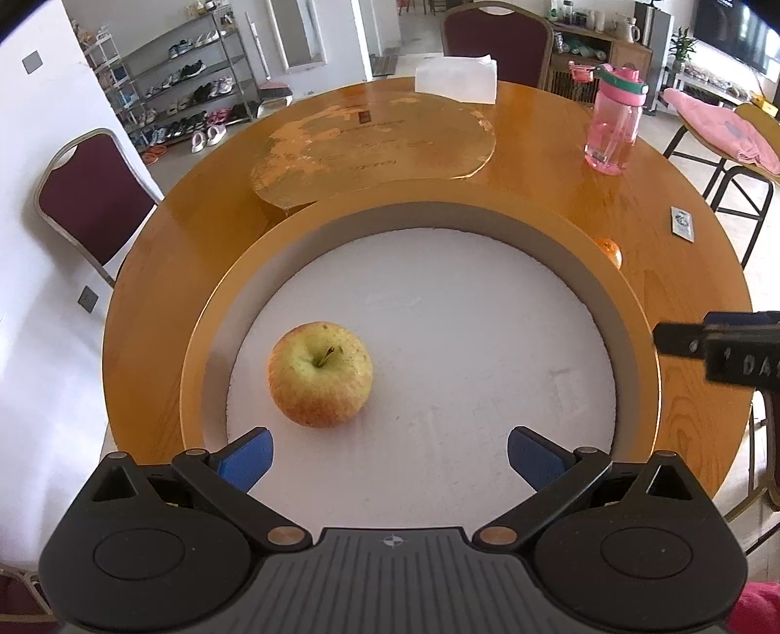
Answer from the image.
is the yellow-red apple thinner than 20cm across
(A) No
(B) Yes
B
Between the yellow-red apple and the round golden box, what's closest to the camera?
(A) the round golden box
(B) the yellow-red apple
B
